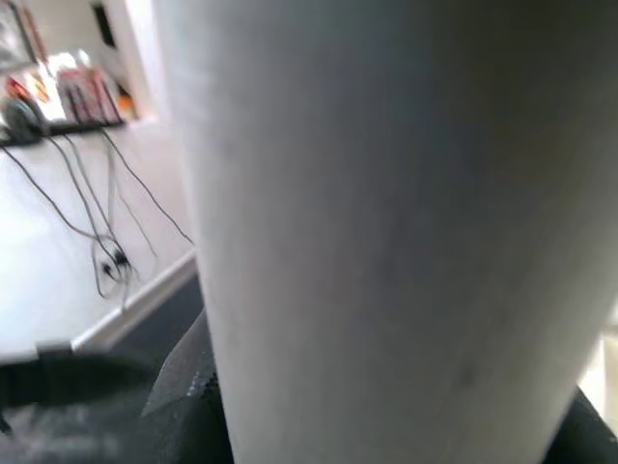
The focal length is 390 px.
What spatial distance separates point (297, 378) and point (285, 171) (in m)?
0.03

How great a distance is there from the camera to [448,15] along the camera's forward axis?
0.130 feet

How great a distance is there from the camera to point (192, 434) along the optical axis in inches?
2.31

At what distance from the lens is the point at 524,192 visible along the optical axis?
0.04 metres

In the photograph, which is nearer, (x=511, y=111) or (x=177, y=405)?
(x=511, y=111)

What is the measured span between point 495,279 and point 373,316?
16mm

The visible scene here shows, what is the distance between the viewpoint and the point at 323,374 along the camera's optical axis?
2.12 inches

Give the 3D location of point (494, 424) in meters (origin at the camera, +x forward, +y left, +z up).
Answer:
(0.058, -0.028, -0.029)

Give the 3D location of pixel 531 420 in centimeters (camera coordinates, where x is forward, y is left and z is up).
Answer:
(5.9, -3.4, -3.0)

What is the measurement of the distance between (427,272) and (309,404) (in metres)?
0.03

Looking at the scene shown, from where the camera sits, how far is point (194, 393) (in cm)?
6.3

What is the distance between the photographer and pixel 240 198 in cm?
5.1

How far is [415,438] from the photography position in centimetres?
5.7

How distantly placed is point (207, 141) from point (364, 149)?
0.02 meters

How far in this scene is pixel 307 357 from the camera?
0.05 m

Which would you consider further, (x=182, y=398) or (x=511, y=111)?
(x=182, y=398)

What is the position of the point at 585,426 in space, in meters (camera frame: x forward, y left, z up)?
(0.063, -0.045, -0.032)

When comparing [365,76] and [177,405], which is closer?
[365,76]

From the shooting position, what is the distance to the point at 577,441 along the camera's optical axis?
2.43 inches

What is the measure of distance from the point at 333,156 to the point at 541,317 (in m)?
0.04
